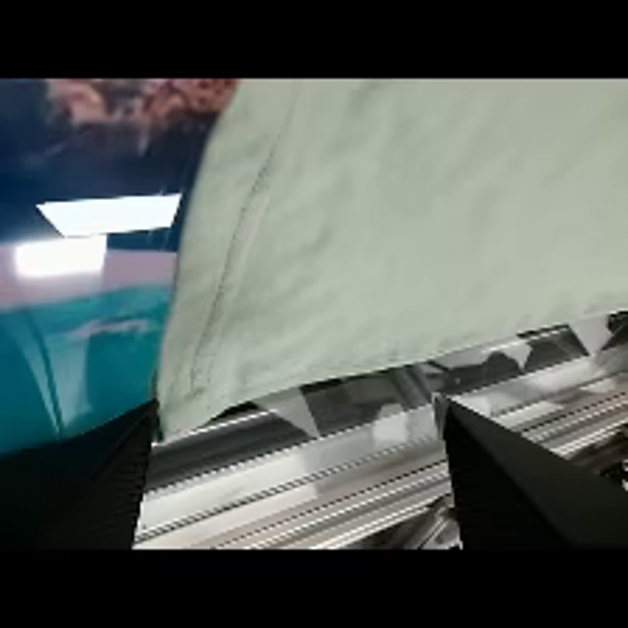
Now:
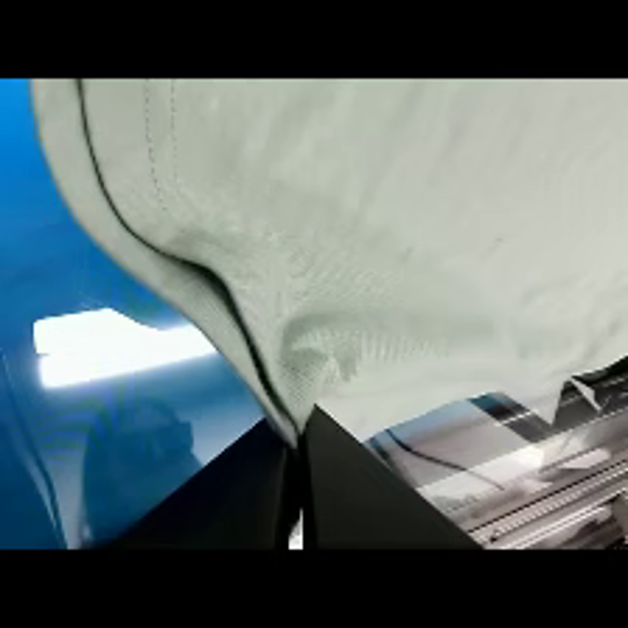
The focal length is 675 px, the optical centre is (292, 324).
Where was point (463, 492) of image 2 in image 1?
[497, 405]
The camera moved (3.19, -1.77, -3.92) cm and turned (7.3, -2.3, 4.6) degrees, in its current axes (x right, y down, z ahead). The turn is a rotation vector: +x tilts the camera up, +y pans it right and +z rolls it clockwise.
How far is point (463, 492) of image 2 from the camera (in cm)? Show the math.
Match in image 1: (497, 405)
Lens distortion: small
With the camera's turn undone = (497, 405) rotated by (-7.3, 2.3, -4.6) degrees = (542, 477)
Shift in x = 542 - 463 = 79 px
Pixels from centre = 542 - 292 = 250 px
Depth = (focal length * move right - pixels from centre * move ahead) / shift = (675 * 3.19 - 250 * (-3.92)) / 79 = (2153.25 - (-980)) / 79 = 3133.25 / 79 = 39.7 cm
